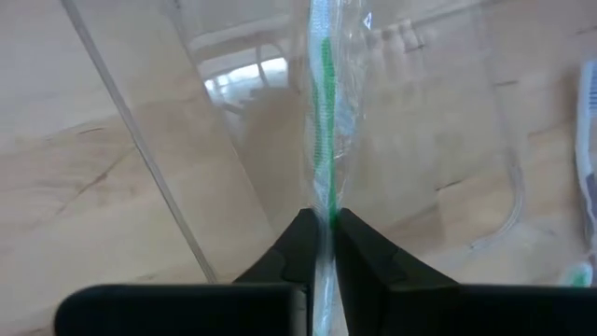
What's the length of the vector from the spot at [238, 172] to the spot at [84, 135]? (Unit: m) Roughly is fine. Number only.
0.08
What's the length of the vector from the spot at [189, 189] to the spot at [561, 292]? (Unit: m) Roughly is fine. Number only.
0.16
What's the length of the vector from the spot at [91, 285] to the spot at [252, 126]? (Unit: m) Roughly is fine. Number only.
0.13
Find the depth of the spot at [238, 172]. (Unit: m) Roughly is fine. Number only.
0.16
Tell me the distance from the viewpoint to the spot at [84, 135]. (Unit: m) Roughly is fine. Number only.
0.15
